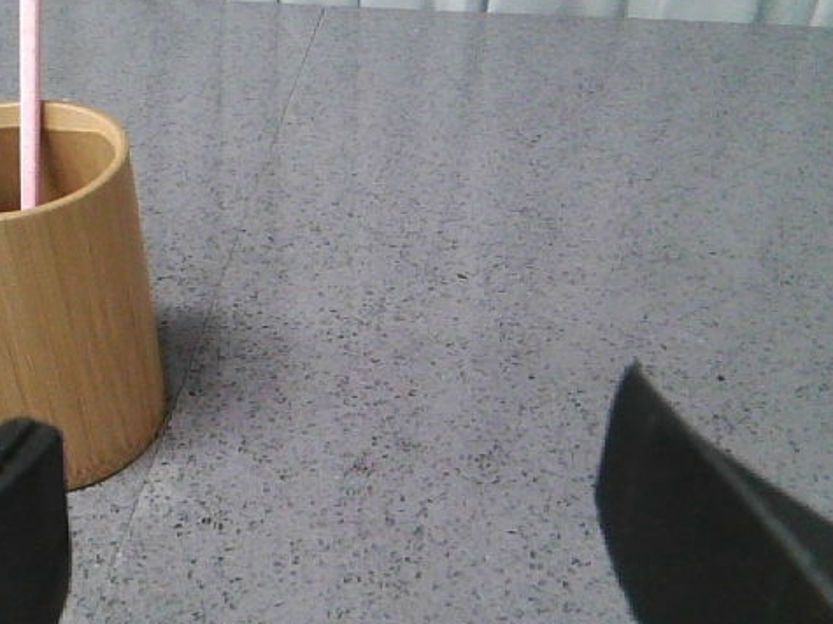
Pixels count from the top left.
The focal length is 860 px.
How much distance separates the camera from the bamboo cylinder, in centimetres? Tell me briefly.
28.4cm, roughly.

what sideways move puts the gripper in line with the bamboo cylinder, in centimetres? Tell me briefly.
Looks like 9.4cm to the left.

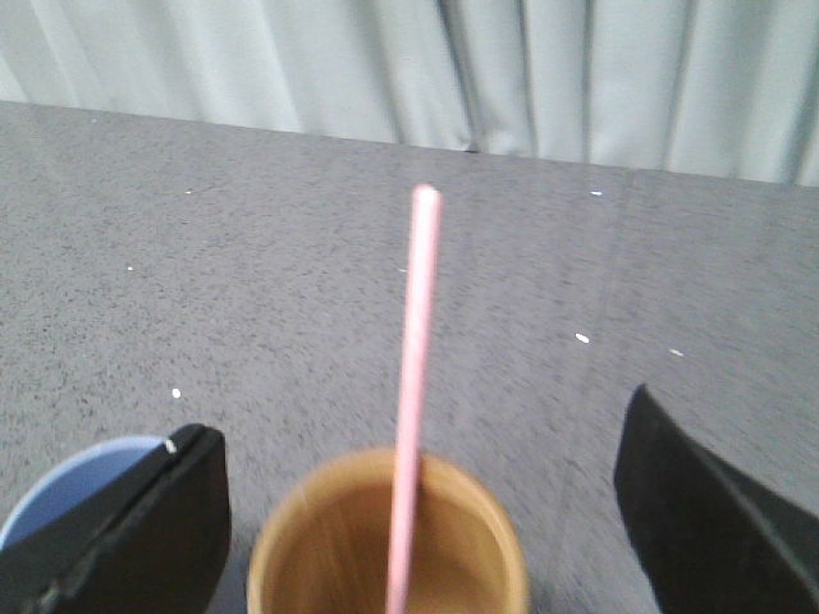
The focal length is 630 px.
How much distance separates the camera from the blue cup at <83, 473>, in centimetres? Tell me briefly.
26.2cm, roughly.

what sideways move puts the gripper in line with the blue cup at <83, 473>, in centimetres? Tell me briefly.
Looks like 13.6cm to the left.

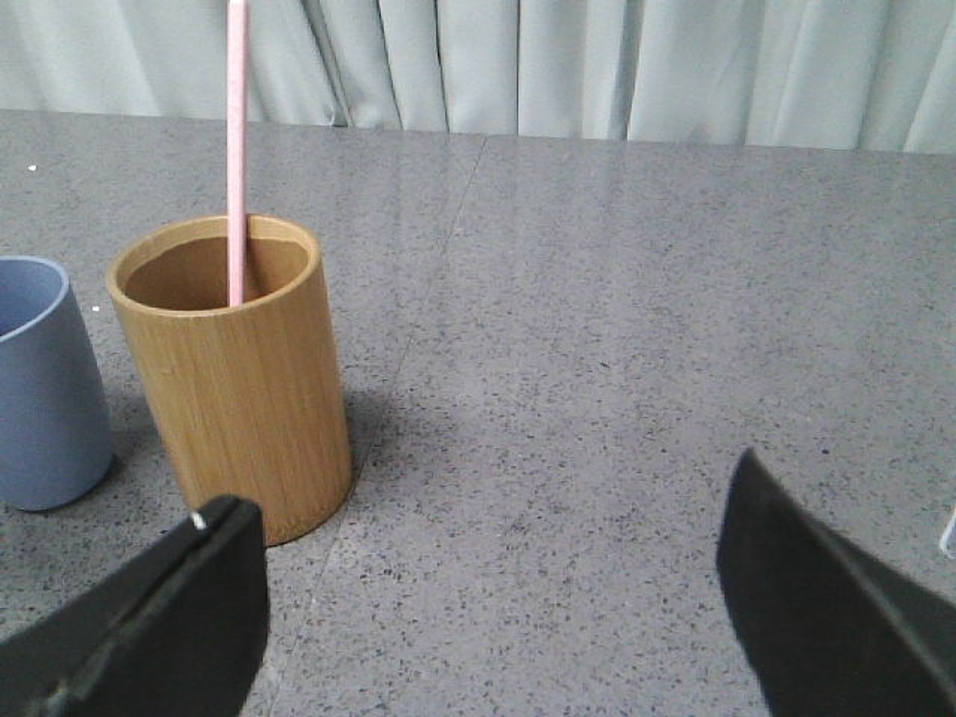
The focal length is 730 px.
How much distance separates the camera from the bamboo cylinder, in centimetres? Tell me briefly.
28.4cm, roughly.

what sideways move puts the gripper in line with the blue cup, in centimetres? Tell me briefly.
Looks like 19.2cm to the left.

